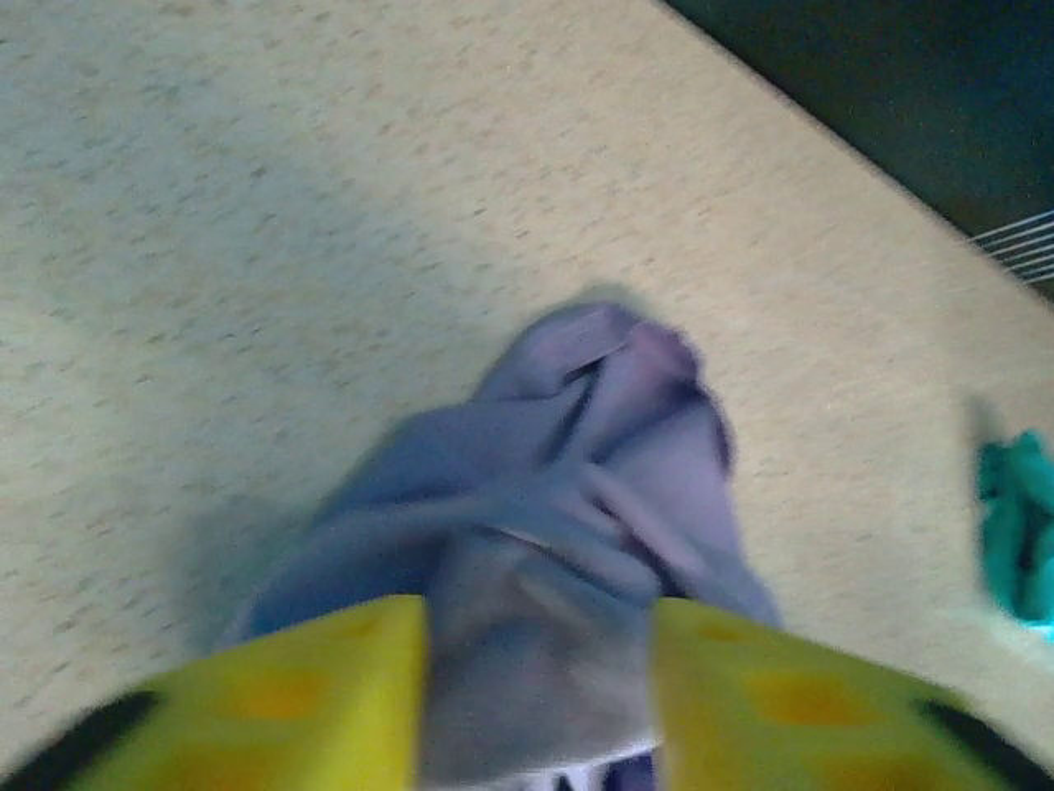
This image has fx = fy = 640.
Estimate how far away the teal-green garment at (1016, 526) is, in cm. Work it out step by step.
Physical span ≈ 12.9 cm
Opposite edges: (1016, 440), (1016, 615)
Apparent span = 615 - 440 = 175 px
Depth = focal length · physical span / apparent span = 640 · 12.9 / 175 = 47.2 cm
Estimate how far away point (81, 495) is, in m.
0.190
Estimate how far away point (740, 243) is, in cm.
38.3
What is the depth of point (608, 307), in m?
0.306
